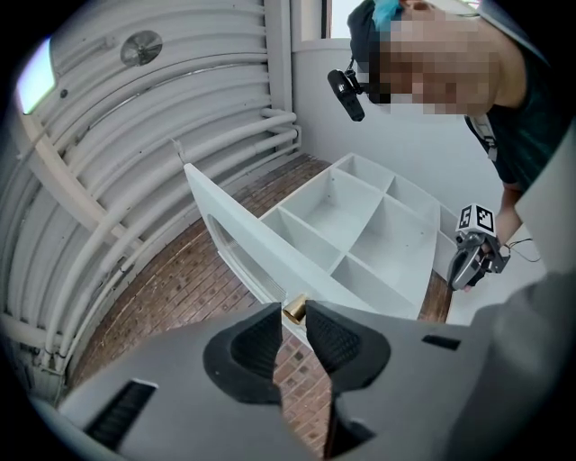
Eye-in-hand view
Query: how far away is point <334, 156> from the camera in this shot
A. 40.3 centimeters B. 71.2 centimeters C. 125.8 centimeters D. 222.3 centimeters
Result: C.
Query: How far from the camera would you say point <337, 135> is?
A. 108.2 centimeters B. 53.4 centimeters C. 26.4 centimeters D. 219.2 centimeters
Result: A.
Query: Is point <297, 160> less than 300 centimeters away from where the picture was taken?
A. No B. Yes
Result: B.
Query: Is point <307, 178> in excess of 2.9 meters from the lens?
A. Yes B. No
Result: B.
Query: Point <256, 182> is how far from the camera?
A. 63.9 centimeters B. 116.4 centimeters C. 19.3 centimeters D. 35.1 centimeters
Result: B.
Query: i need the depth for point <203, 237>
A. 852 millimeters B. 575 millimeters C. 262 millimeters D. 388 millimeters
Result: A.
